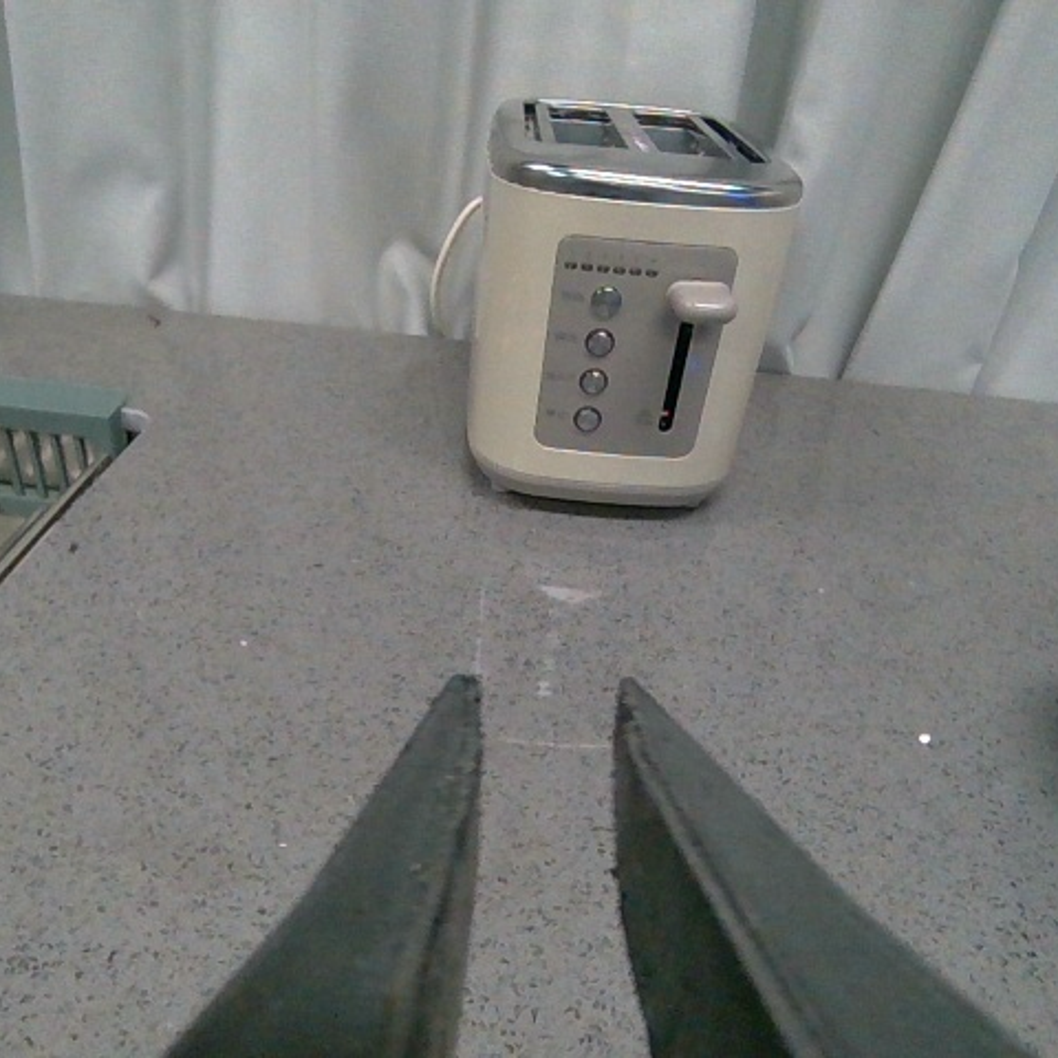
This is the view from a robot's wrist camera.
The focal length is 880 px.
- Quick one: is the toaster under 30cm wide? Return JSON.
- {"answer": true}
- I'd like the distance from the camera to the toaster. Answer in centimeters. Return JSON.
- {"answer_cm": 40.2}
